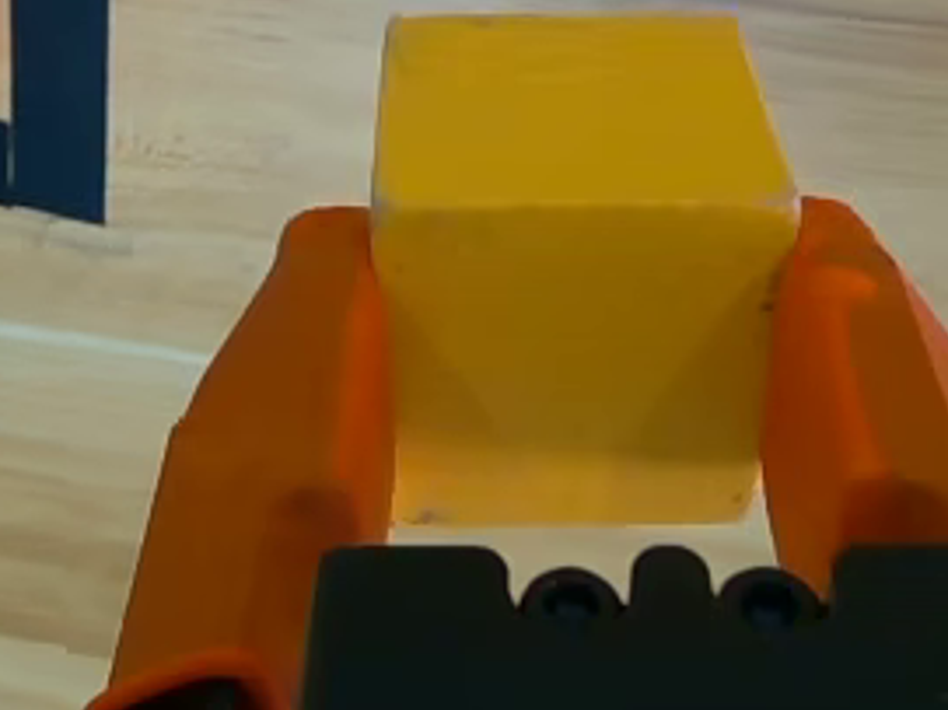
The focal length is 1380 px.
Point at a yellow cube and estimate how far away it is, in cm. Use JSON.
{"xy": [589, 211], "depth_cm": 12.7}
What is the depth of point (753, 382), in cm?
13.9
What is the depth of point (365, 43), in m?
0.264
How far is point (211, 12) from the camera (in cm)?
26.3
